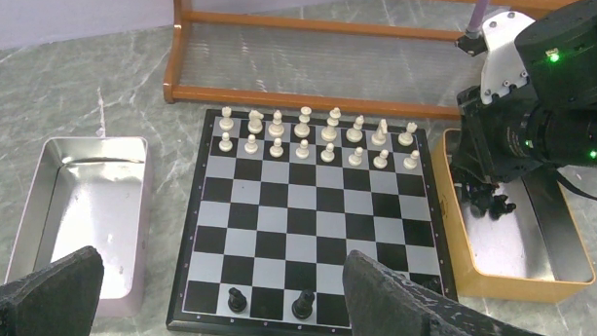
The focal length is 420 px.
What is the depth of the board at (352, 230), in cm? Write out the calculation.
Physical span ≈ 27.9 cm
Edge pixels: (186, 218), (444, 237)
Span in pixels = √((444 − 186)² + (237 − 218)²) = 259 px
Depth = focal length × physical span / span in pixels = 420 × 27.9 / 259 = 45.2 cm
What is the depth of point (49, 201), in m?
0.473
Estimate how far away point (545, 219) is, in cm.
46.4
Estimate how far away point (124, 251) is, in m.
0.449
